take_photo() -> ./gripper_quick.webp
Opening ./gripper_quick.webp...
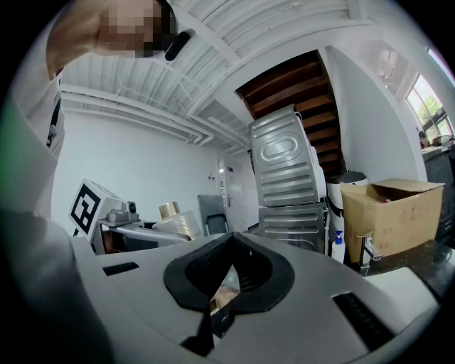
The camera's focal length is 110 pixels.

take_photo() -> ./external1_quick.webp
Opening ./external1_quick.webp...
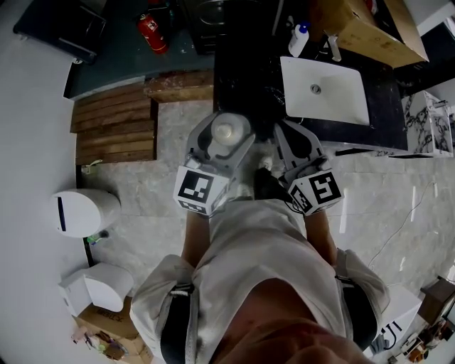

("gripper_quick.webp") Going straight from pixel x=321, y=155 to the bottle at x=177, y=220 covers 245.1 cm.
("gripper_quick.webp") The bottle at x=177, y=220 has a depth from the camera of 12.2 cm.
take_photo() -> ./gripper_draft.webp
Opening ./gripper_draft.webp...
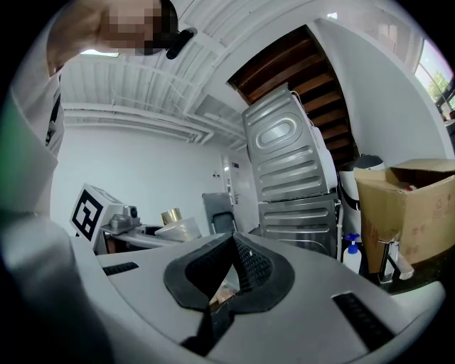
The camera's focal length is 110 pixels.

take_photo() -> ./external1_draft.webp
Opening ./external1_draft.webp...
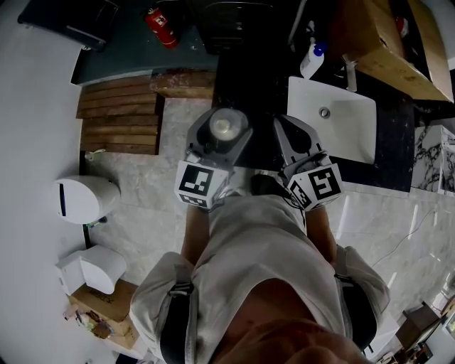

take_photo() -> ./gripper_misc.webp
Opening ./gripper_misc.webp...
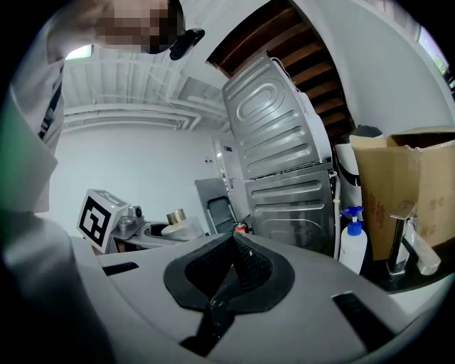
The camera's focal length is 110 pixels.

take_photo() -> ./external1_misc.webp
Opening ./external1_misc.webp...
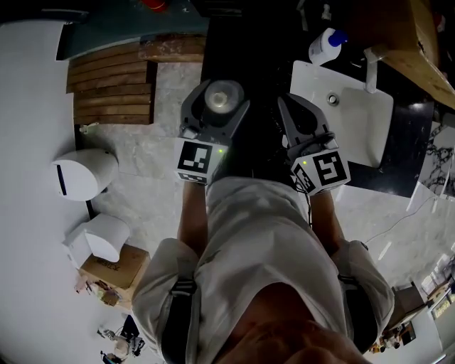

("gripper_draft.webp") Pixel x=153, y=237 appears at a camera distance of 10.7 cm.
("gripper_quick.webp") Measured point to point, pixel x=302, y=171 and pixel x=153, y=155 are 197.7 cm apart.
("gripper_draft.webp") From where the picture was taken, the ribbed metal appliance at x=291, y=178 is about 60.7 cm away.
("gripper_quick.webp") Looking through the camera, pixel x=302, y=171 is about 68.6 cm away.
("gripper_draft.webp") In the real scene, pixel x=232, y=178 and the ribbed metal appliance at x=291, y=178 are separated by 192.6 cm, point to point.
